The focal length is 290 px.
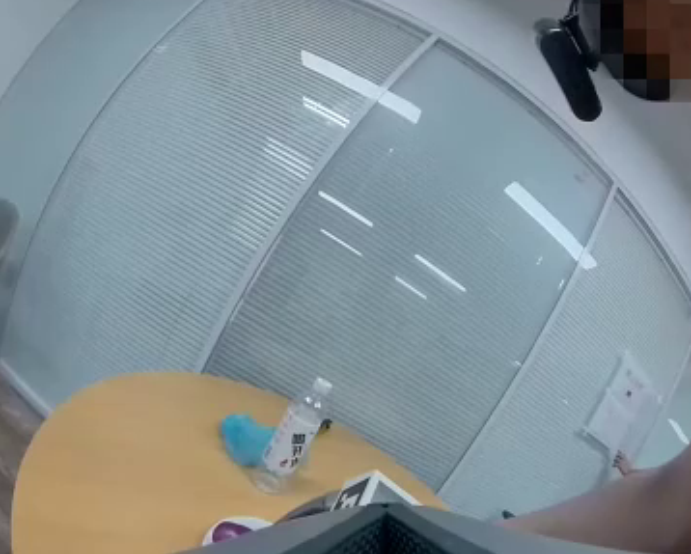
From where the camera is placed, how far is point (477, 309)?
1067 mm

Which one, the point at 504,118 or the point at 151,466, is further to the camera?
the point at 504,118

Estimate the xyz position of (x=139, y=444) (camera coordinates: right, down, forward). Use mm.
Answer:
(-347, 249, 378)

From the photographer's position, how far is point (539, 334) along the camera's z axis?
1055mm

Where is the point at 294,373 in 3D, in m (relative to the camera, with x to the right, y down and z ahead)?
(-0.195, 0.347, 1.029)

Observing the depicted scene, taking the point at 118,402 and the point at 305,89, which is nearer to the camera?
the point at 118,402

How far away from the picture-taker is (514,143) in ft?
3.83

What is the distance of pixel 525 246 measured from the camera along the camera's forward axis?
1.10 metres

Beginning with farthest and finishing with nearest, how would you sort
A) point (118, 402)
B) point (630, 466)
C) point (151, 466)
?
point (630, 466) > point (118, 402) > point (151, 466)

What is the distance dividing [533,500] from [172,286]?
1888mm

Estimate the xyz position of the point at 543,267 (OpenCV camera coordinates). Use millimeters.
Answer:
(828, -80, 1096)

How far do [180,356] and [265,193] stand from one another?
2.258 feet

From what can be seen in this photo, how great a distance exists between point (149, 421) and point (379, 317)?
791mm

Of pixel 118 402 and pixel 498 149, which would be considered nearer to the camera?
pixel 118 402

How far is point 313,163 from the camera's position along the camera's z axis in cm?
113.0

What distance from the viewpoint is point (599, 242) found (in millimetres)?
1122

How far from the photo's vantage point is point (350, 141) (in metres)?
1.15

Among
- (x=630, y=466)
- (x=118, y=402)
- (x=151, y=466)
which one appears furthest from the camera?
(x=630, y=466)

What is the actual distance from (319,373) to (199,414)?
0.51m

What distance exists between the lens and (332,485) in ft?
1.78

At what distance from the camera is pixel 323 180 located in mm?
1124

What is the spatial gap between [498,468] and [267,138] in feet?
5.53

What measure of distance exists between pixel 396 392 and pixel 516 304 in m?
0.61
